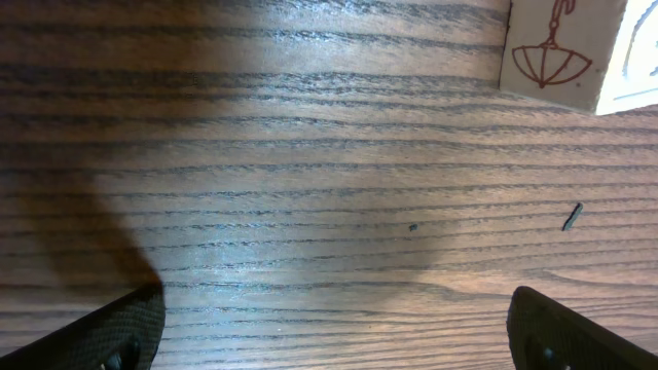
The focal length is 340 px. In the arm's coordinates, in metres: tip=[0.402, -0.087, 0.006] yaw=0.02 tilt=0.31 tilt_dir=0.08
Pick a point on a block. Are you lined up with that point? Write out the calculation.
Block: pixel (581, 44)
Going straight down, the gripper lands at: (312, 267)
Error right in the picture ≈ 0.055 m
Error up in the picture ≈ 0.069 m
Picture right, in the arm's axes = (cos(yaw), sin(yaw)) = (cos(0.02), sin(0.02)) = (1.000, 0.020)
Picture up, in the arm's axes = (-sin(yaw), cos(yaw)) = (-0.020, 1.000)
Move = error right * picture right + error up * picture up = 0.055 * (1.000, 0.020) + 0.069 * (-0.020, 1.000) = (0.054, 0.070) m
Target = tip + move = (0.402, -0.087) + (0.054, 0.070) = (0.456, -0.017) m
Distance to move = sqrt(0.054^2 + 0.070^2) = 0.088 m
Lined up (within 0.02 m)? 0.088 >= 0.02, so no
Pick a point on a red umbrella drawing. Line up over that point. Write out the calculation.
Red umbrella drawing: pixel (551, 65)
Going straight down, the gripper lands at: (312, 267)
Error right in the picture ≈ 0.055 m
Error up in the picture ≈ 0.064 m
Picture right, in the arm's axes = (cos(yaw), sin(yaw)) = (cos(0.02), sin(0.02)) = (1.000, 0.020)
Picture up, in the arm's axes = (-sin(yaw), cos(yaw)) = (-0.020, 1.000)
Move = error right * picture right + error up * picture up = 0.055 * (1.000, 0.020) + 0.064 * (-0.020, 1.000) = (0.054, 0.065) m
Target = tip + move = (0.402, -0.087) + (0.054, 0.065) = (0.456, -0.022) m
Distance to move = sqrt(0.054^2 + 0.065^2) = 0.085 m
Lined up already (within 0.02 m)? 0.085 >= 0.02, so no
